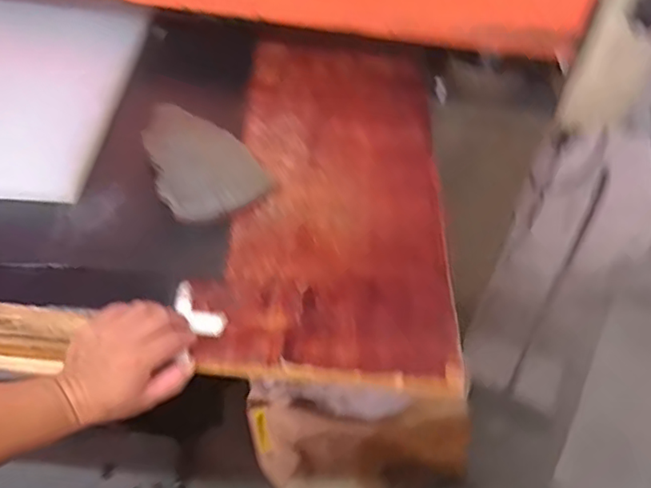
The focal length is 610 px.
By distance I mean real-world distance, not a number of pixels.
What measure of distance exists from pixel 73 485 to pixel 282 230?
91.0 cm

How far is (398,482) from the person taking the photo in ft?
4.553

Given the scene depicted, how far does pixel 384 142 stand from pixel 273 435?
0.781 metres

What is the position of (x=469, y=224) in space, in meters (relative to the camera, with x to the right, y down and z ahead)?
(0.264, -0.036, 1.118)

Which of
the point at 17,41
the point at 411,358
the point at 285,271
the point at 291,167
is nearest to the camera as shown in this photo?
the point at 411,358

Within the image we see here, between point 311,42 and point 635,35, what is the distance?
0.463m

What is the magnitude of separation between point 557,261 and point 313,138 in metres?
0.967

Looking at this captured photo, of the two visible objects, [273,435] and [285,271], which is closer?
[285,271]

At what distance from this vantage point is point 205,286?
0.623 metres

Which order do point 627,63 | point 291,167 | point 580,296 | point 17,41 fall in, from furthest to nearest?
point 580,296 > point 17,41 > point 627,63 > point 291,167

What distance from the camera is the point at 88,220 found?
2.152ft

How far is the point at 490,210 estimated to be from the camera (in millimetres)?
1100

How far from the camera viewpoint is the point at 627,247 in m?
1.724

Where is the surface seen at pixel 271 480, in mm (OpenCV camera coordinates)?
(-118, 517, 1331)

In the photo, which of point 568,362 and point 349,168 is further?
point 568,362

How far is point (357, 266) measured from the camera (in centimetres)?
65.8

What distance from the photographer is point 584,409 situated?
5.108 feet

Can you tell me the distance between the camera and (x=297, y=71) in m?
0.916

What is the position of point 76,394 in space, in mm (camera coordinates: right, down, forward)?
(-199, 121, 487)

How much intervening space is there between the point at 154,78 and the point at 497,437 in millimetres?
1247

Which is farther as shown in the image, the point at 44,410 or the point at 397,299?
the point at 397,299

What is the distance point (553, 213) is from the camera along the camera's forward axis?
1526 mm

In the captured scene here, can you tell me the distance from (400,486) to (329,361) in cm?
95.8
